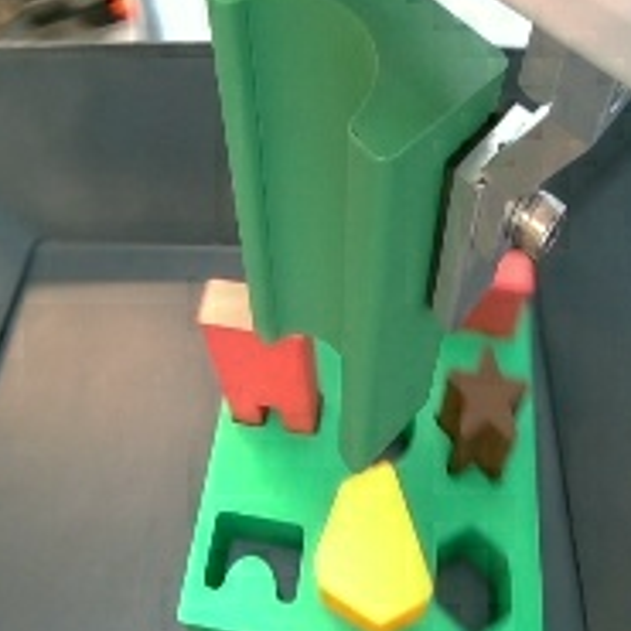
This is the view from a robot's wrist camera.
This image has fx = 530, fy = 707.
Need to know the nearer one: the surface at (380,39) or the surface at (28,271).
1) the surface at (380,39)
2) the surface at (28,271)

1)

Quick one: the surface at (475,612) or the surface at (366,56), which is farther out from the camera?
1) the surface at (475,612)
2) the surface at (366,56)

1)

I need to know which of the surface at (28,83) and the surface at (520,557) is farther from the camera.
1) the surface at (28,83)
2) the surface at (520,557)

1)

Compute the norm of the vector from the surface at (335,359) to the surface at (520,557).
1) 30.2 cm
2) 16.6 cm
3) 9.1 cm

2)

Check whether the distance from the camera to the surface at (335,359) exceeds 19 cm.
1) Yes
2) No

1)

